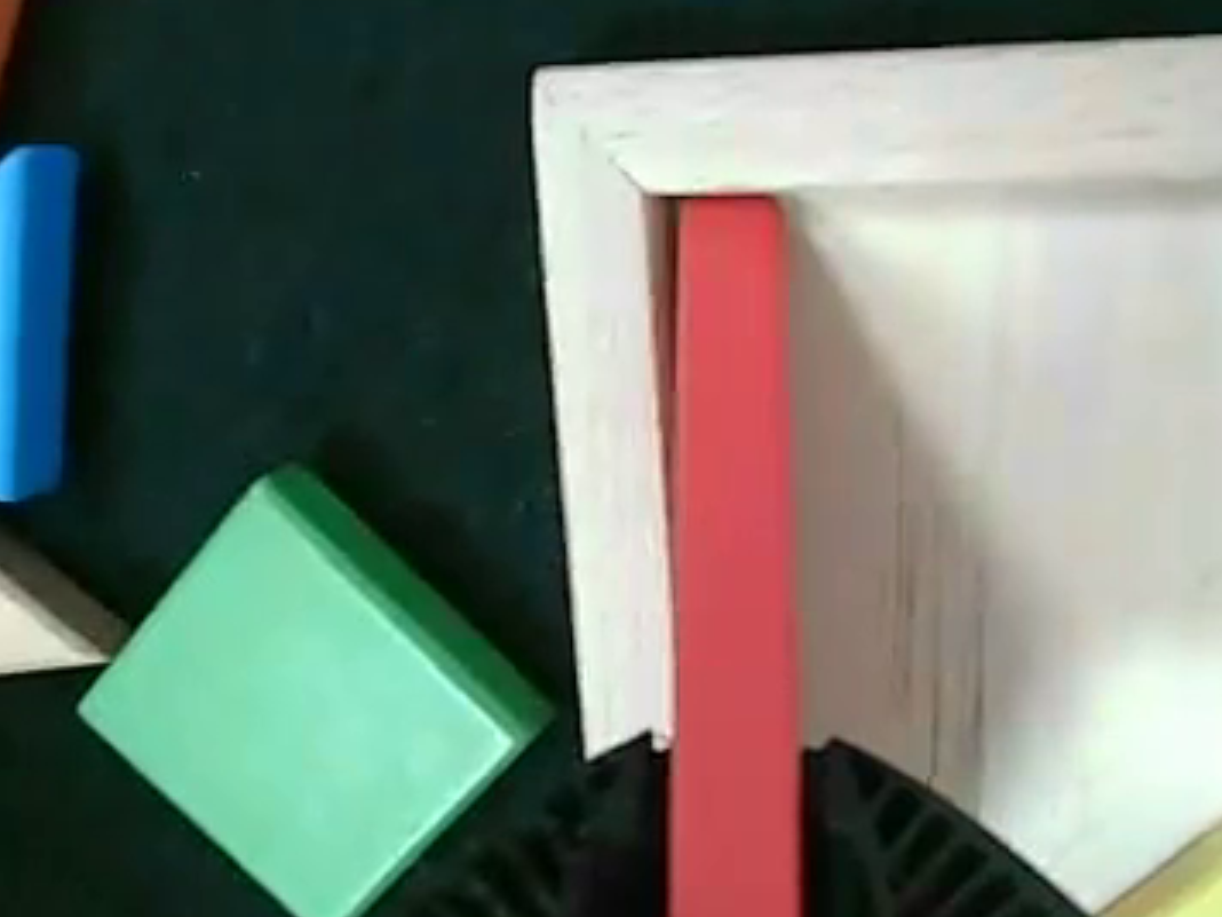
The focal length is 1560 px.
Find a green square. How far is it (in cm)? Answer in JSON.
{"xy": [307, 698], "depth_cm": 15.2}
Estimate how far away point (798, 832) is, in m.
0.120
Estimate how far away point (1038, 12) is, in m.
0.125
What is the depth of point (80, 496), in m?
0.160
